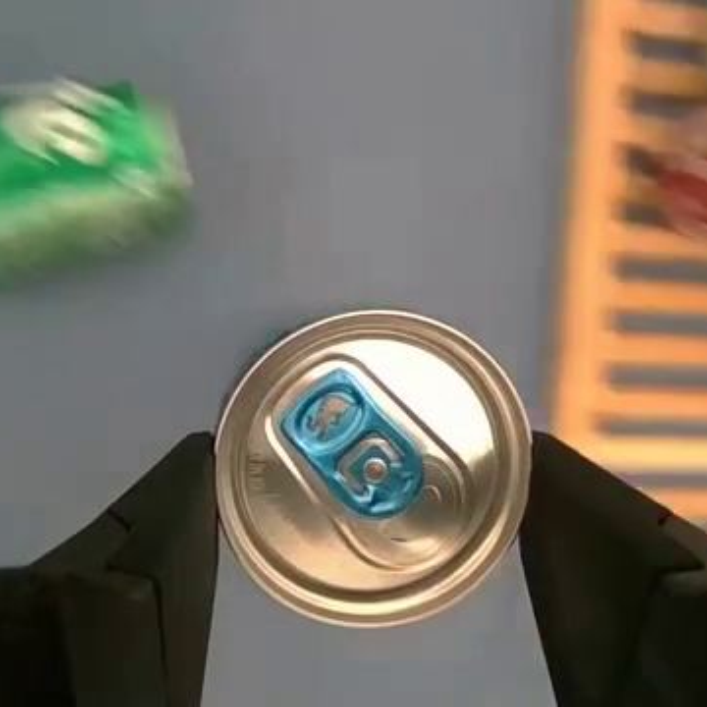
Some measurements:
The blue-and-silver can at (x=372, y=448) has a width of 4.5 cm.
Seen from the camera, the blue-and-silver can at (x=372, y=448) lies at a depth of 9.1 cm.
